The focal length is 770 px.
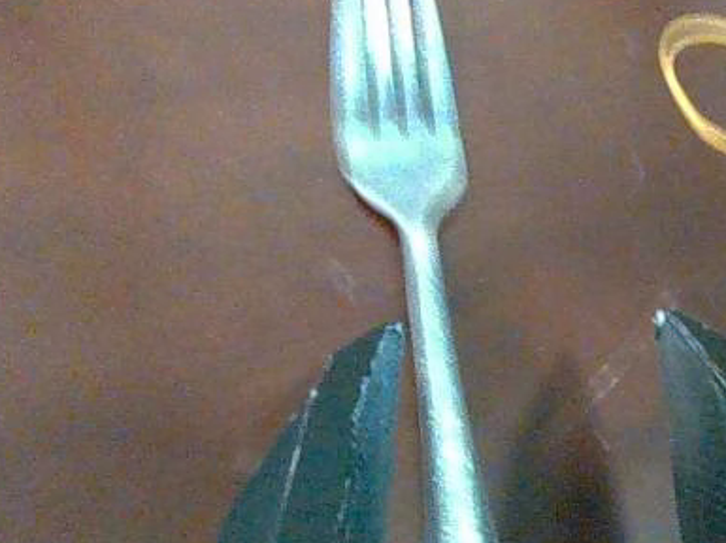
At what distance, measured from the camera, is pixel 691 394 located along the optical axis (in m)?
0.090

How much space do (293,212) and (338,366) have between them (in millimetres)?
38

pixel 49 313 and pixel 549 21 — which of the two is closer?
pixel 49 313

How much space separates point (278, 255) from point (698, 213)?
79 mm

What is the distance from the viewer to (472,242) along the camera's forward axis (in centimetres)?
13.6

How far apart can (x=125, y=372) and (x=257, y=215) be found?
3.4 cm

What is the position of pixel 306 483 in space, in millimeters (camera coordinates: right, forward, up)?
(-6, 81, -22)

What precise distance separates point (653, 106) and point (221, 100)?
8.6cm

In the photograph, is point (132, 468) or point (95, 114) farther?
point (95, 114)

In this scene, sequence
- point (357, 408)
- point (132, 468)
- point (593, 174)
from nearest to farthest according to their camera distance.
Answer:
point (357, 408) < point (132, 468) < point (593, 174)

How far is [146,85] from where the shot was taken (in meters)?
0.150

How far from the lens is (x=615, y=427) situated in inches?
4.71

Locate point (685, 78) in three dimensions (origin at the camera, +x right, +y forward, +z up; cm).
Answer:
(6.9, 15.5, 4.1)

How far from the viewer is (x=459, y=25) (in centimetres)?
15.8

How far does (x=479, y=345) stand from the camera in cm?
12.6

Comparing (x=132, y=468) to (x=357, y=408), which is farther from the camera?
(x=132, y=468)

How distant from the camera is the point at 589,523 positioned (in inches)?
4.41

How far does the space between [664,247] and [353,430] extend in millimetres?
76

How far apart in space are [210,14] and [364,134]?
4.5 centimetres

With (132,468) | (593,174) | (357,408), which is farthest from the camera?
(593,174)

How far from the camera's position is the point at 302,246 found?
135 millimetres

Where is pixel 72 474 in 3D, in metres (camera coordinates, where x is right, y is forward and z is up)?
(-0.041, 0.118, -0.029)

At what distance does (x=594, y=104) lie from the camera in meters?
0.151
